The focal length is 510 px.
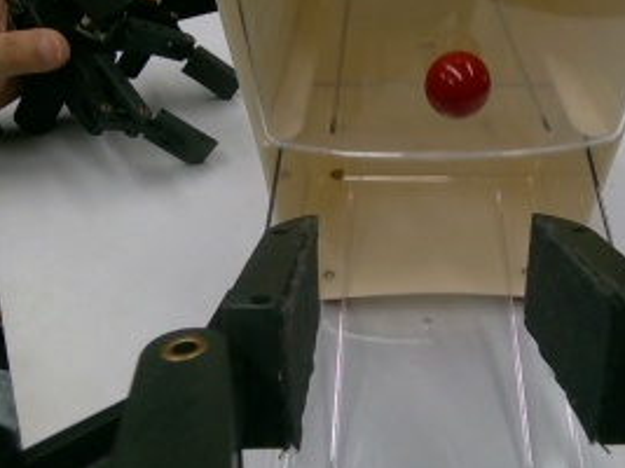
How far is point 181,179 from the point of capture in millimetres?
338

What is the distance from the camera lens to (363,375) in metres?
0.226

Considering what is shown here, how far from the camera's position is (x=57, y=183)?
0.347 meters

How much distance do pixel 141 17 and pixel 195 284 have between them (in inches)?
7.78

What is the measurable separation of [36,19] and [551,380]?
12.72 inches

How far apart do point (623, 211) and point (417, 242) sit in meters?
0.129

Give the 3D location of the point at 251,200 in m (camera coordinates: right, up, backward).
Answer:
(-0.036, 0.021, -0.317)

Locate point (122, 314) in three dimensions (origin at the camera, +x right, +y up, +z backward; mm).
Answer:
(-92, -40, -267)

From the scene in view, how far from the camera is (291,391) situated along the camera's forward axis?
7.7 centimetres

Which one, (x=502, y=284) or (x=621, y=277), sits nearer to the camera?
(x=621, y=277)

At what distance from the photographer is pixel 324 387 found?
225 millimetres

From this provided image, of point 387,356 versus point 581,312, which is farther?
point 387,356

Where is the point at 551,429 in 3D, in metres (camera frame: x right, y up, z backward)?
(0.097, -0.080, -0.198)

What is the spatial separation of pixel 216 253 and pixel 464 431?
159 mm

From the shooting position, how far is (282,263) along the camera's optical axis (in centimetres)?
8.6

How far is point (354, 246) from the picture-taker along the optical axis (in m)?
0.259

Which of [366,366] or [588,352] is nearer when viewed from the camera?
[588,352]

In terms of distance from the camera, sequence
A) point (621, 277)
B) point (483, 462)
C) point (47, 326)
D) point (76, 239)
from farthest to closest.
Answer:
point (76, 239) → point (47, 326) → point (483, 462) → point (621, 277)

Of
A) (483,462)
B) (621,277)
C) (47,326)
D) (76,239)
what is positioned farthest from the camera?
(76,239)

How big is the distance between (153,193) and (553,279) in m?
0.285

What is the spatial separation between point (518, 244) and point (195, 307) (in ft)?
0.544

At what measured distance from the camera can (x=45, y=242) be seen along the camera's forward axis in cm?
31.0

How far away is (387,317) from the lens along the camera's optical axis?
0.245 meters
